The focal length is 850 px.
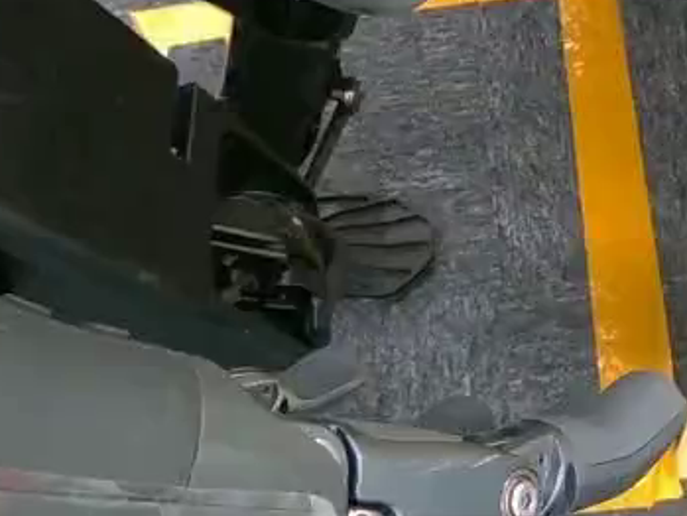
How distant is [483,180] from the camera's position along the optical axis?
0.842 meters

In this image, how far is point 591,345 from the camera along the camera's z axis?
0.753 meters

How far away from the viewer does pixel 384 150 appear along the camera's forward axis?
87.9 cm

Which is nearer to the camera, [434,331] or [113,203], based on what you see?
[113,203]

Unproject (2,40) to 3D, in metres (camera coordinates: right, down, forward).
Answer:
(-0.097, -0.063, 0.255)

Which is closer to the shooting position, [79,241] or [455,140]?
[79,241]

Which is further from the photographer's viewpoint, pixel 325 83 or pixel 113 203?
pixel 325 83

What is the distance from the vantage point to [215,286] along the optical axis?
0.326 metres

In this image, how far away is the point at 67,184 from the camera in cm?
26.3

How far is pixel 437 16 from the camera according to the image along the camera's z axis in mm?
936

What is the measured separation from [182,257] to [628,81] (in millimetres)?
686

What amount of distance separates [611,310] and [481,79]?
288 millimetres

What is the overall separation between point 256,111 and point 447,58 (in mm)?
441

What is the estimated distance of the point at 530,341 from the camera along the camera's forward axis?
0.766 meters

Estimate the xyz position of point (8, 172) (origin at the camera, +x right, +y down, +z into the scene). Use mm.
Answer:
(-90, -24, 246)

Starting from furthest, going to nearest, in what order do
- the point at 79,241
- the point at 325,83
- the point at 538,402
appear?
1. the point at 538,402
2. the point at 325,83
3. the point at 79,241

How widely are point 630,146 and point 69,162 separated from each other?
67.6cm

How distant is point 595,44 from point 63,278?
0.749 m

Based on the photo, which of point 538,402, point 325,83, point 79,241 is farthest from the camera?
point 538,402

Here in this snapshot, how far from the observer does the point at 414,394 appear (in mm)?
770

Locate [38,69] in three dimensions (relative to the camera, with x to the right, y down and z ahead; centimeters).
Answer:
(-9.0, -5.7, 26.4)

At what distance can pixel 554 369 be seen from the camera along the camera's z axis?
0.752 metres

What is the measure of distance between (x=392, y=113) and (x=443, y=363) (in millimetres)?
278
